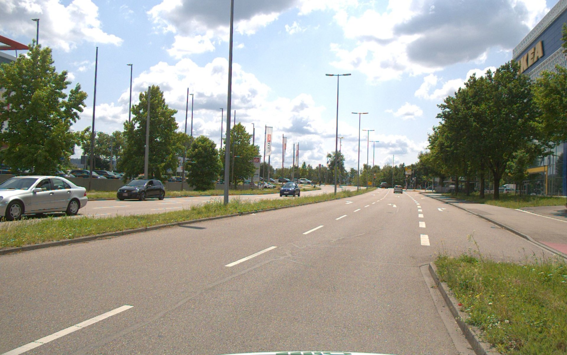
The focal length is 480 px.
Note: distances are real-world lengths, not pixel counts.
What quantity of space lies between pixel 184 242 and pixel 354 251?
157 inches

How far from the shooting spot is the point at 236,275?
7733 mm

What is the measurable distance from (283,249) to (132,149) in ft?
131

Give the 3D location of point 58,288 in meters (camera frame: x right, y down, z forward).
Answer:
(-2.95, 1.39, 6.12)

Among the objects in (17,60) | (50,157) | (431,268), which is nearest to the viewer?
(431,268)

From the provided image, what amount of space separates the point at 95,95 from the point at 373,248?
3361cm

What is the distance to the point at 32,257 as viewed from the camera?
26.9 ft

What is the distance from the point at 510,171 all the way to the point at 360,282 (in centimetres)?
4416

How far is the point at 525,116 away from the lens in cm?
6056

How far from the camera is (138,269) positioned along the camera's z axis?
301 inches

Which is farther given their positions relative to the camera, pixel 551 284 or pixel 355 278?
pixel 355 278

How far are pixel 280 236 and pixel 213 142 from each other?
167 feet

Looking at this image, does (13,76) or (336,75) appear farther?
(336,75)

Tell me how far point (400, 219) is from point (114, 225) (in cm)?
1352

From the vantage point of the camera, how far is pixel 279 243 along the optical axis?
1182 centimetres

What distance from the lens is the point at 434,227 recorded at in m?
18.4

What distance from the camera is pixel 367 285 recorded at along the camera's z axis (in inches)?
292

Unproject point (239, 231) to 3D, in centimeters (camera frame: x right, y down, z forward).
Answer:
(-139, 155, 1368)

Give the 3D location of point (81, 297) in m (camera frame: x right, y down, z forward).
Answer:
(-2.53, 1.43, 5.81)

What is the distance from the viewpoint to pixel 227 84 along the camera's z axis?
20.1m

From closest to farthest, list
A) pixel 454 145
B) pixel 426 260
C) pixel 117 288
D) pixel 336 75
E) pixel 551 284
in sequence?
pixel 117 288, pixel 551 284, pixel 426 260, pixel 336 75, pixel 454 145

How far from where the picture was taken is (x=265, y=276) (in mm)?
7650

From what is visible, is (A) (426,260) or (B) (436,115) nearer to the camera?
(A) (426,260)
